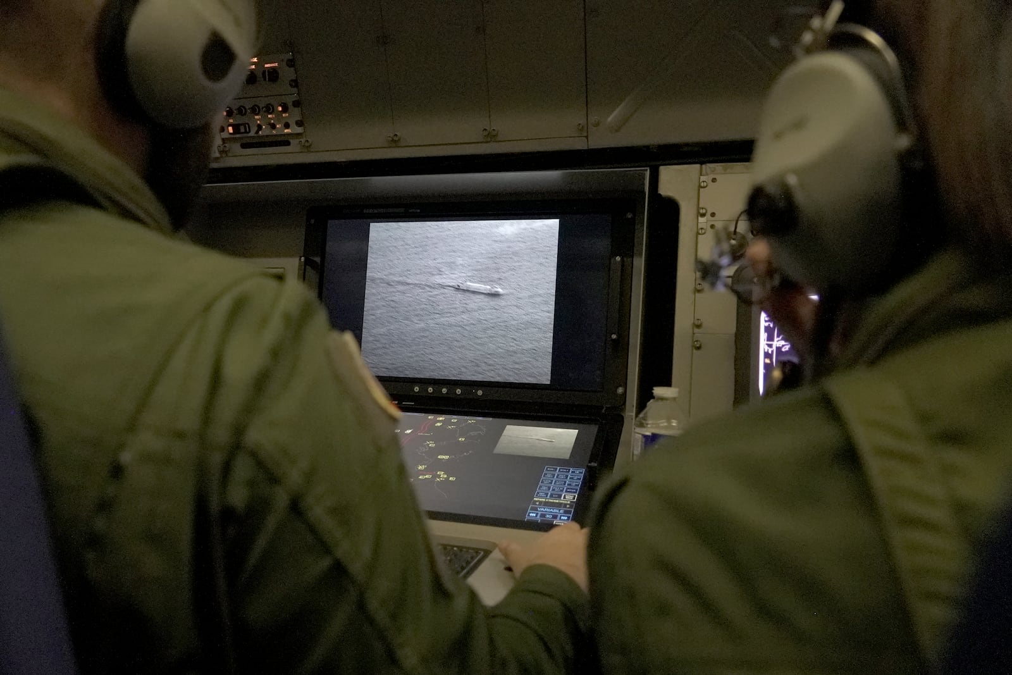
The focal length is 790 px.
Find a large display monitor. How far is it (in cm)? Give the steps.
Location: (482, 297)
Opposite edges: (308, 257), (627, 318)
Apparent size = √((627 − 308)² + (318 − 257)²) = 325 px
Actual size ≈ 45.3 cm
Depth = focal length × actual size / apparent size = 790 × 45.3 / 325 = 110.1 cm
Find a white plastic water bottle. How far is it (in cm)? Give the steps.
Location: (658, 420)
Opposite edges: (632, 457), (677, 389)
Apparent size = √((677 − 632)² + (457 − 389)²) = 82 px
Actual size ≈ 10.1 cm
Depth = focal length × actual size / apparent size = 790 × 10.1 / 82 = 97.3 cm
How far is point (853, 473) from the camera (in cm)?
41.5
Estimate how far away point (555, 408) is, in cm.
103.2
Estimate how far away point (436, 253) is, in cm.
113.2
